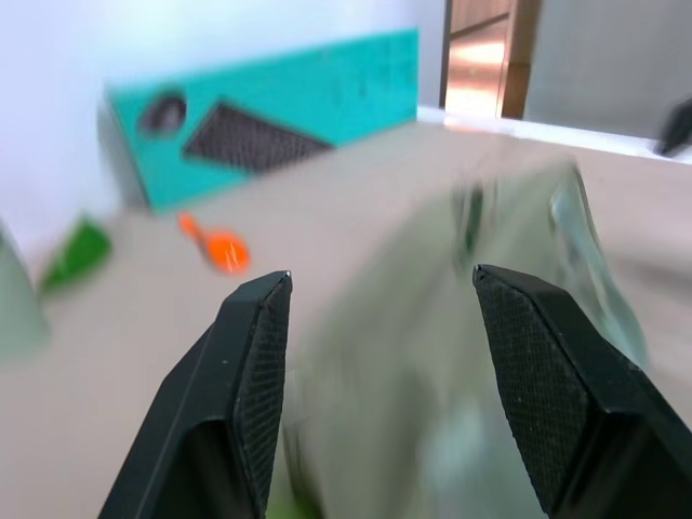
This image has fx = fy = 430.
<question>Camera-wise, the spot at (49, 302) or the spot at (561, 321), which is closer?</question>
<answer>the spot at (561, 321)</answer>
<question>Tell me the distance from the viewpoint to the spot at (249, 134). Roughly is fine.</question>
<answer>around 63cm</answer>
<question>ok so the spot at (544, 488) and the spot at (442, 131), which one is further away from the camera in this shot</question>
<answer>the spot at (442, 131)</answer>
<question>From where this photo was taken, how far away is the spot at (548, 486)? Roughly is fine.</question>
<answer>around 7cm</answer>
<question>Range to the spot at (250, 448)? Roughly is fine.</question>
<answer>around 6cm</answer>
